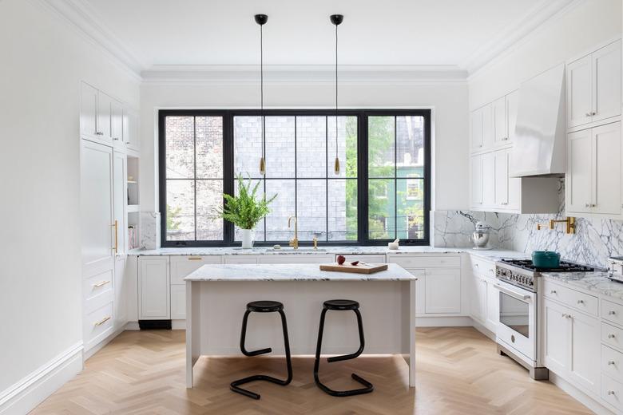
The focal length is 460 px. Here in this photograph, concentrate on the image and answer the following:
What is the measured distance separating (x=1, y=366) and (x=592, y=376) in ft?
13.1

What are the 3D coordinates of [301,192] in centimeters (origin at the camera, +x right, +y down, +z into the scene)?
(-13, -20, 612)

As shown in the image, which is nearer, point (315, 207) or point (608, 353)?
point (608, 353)

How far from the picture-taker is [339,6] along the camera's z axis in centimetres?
406

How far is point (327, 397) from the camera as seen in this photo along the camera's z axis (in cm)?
353

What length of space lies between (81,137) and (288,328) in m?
2.54

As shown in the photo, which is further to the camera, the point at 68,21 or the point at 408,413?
the point at 68,21

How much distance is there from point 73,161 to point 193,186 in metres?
2.09

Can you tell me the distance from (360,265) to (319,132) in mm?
2582

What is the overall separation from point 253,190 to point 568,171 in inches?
137

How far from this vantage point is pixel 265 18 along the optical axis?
4.24m

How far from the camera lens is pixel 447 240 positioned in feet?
19.6

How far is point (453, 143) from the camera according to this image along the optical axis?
6.00 metres

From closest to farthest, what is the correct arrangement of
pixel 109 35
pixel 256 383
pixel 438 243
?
pixel 256 383 → pixel 109 35 → pixel 438 243

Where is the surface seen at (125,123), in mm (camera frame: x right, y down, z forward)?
(-2158, -979, 5344)

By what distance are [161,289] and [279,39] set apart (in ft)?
10.3

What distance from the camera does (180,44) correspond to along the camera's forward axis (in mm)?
4980

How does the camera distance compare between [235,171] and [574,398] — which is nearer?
[574,398]

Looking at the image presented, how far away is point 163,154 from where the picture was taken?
19.8 feet

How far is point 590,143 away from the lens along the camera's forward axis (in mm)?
3527

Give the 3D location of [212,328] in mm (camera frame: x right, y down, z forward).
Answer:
(-874, 1064, 4043)

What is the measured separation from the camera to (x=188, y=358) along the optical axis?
3.70 meters

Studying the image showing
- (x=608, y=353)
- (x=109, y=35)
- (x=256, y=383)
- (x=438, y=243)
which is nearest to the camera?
(x=608, y=353)
